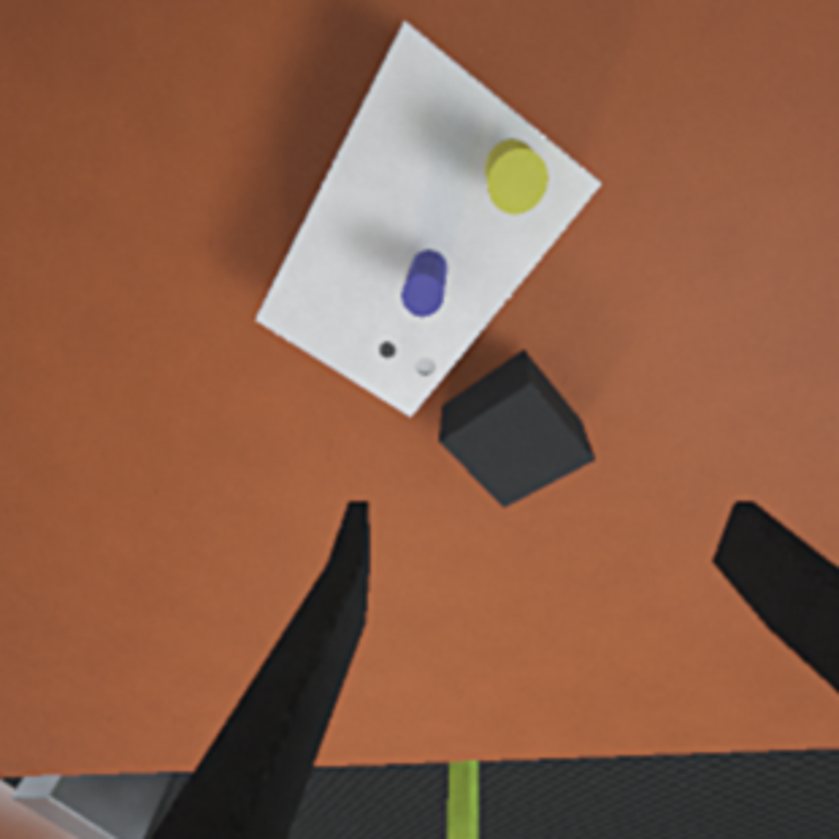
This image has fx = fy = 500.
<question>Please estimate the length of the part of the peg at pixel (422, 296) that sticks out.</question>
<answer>around 44 millimetres</answer>
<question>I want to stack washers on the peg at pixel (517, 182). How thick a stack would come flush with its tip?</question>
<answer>around 50 millimetres</answer>
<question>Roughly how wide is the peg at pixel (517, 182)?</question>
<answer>around 23 millimetres</answer>
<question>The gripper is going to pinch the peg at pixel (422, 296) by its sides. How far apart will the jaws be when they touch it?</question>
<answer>around 20 millimetres</answer>
